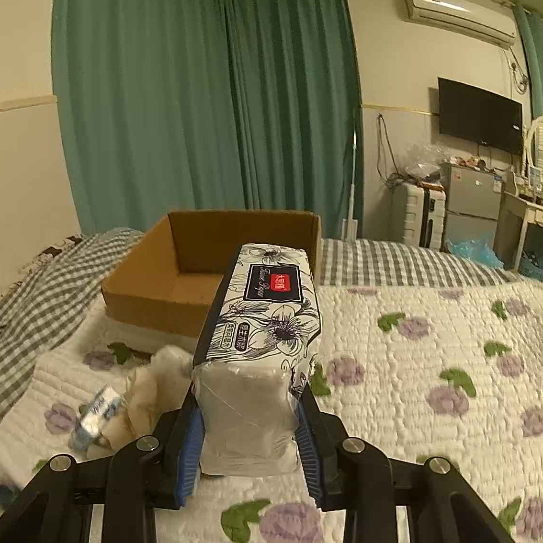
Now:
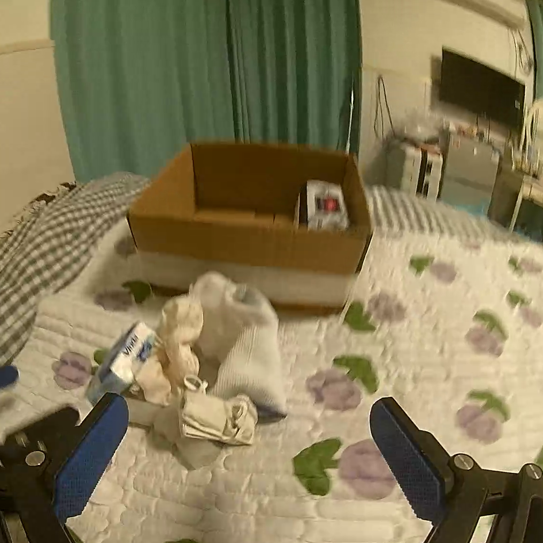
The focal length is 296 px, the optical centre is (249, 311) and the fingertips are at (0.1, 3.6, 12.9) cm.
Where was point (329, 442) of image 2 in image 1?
[259, 501]
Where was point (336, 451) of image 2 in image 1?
[261, 509]
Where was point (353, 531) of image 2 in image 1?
out of view
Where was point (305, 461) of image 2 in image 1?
[232, 515]
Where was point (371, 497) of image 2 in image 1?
out of view
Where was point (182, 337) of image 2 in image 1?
[138, 402]
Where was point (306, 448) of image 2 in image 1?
[236, 504]
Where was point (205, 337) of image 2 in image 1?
[162, 401]
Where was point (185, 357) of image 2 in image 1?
[141, 419]
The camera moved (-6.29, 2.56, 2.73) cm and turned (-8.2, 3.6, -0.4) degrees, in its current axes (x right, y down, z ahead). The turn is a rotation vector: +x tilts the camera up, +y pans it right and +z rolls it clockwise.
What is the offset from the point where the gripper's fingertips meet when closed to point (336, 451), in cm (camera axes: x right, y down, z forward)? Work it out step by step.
Match in image 1: (261, 509)
Lens distortion: too large to triangulate
Estimated depth ≈ 18.0 cm
Right of the camera ≈ 5.9 cm
Down from the camera ≈ 9.6 cm
From the fingertips = (right, down, depth) - fingertips = (5.9, 9.6, 18.0) - (0.1, 3.6, 12.9) = (5.8, 6.0, 5.1) cm
Is that point where the fingertips would close? no
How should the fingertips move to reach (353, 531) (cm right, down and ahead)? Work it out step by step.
Match in image 1: out of view, so can't triangulate
Estimated depth ≈ 13.6 cm
Right of the camera ≈ 6.4 cm
Down from the camera ≈ 13.5 cm
From the fingertips = (right, down, depth) - fingertips = (6.4, 13.5, 13.6) - (0.1, 3.6, 12.9) = (6.3, 9.9, 0.7) cm
Is that point where the fingertips would close? no
